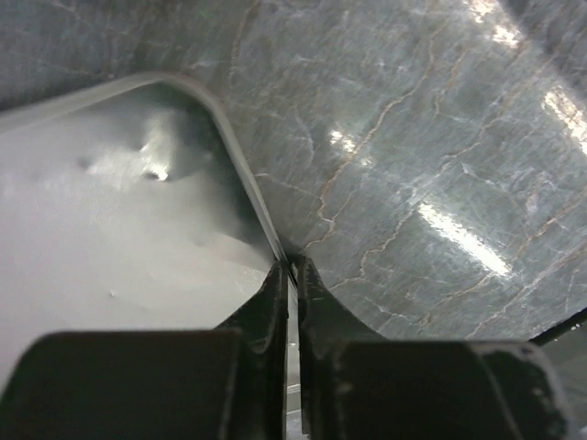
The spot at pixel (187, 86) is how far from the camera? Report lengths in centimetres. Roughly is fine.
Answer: Depth: 11 cm.
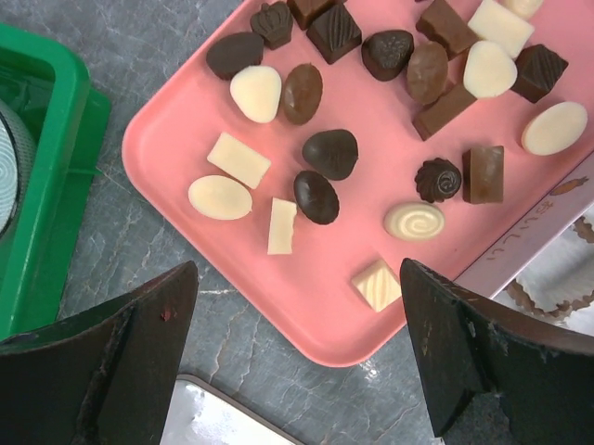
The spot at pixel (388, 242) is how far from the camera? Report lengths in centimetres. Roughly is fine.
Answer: Depth: 25 cm.
